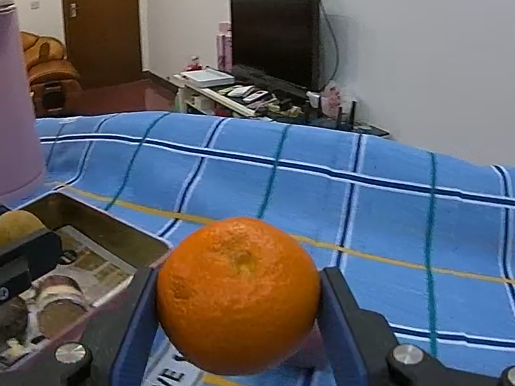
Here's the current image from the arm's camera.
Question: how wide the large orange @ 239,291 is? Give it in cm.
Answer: approximately 4.4 centimetres

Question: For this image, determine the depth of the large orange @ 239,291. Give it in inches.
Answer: approximately 3.8 inches

